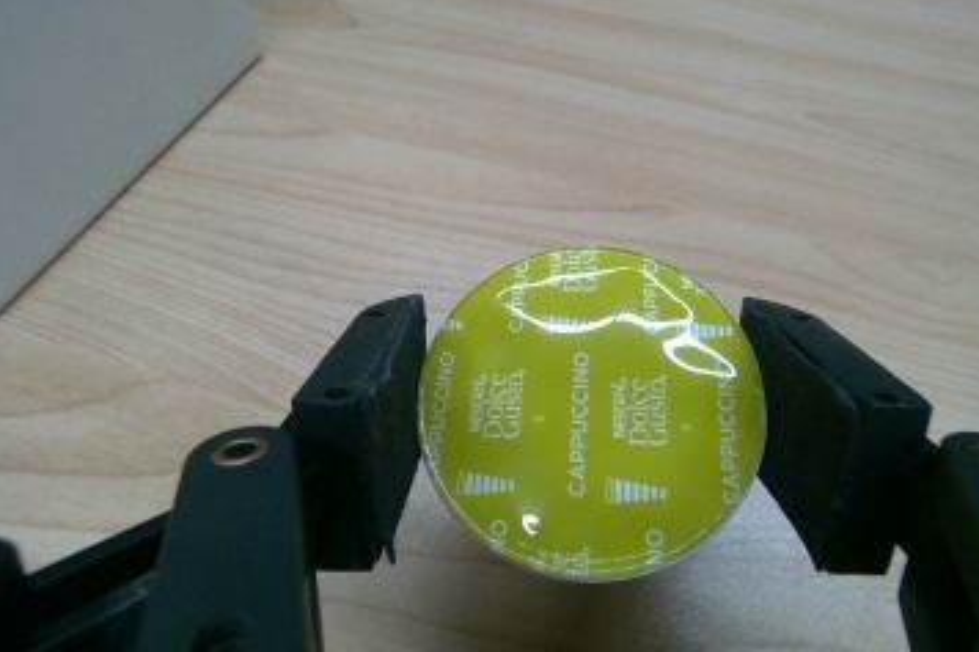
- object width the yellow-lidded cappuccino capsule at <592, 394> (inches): 2.0
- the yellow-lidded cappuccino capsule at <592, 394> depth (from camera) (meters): 0.087
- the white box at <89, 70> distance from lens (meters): 0.157
